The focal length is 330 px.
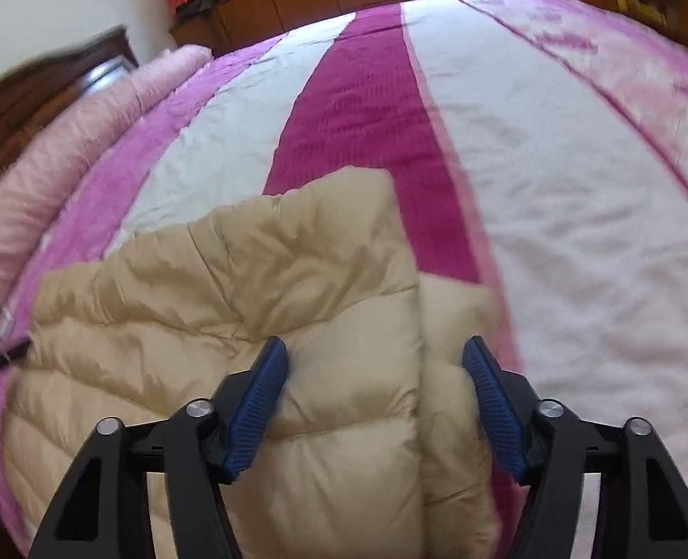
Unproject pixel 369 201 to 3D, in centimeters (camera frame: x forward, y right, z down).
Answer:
(14.2, 1.1, -3.4)

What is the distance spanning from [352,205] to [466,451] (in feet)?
0.354

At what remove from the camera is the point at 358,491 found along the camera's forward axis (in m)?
0.090

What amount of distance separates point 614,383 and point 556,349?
0.129 feet

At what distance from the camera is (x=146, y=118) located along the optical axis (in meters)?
0.893

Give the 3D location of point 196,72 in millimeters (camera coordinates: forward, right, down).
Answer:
(1190, -700, -927)

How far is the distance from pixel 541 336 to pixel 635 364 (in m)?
0.059

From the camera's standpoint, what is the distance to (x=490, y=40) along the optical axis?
0.419 metres

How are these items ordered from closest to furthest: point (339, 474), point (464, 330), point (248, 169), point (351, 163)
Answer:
point (339, 474)
point (464, 330)
point (351, 163)
point (248, 169)

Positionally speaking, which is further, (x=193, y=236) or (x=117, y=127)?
(x=117, y=127)

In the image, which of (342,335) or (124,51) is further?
(124,51)

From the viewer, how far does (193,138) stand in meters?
0.511

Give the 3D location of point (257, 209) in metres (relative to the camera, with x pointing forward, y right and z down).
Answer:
(0.153, -0.042, -0.033)

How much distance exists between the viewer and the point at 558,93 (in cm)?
26.9

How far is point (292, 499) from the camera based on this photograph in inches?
3.79

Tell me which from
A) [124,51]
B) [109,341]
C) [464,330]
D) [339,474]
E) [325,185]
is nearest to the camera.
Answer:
[339,474]

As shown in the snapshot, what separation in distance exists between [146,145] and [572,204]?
807 millimetres

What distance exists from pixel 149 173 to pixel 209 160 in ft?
0.595

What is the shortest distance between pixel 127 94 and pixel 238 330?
3.884 ft

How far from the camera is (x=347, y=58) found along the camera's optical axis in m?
0.531

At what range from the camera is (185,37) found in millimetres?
1628

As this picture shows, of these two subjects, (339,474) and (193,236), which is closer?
(339,474)

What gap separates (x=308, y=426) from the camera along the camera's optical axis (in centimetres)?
11.0
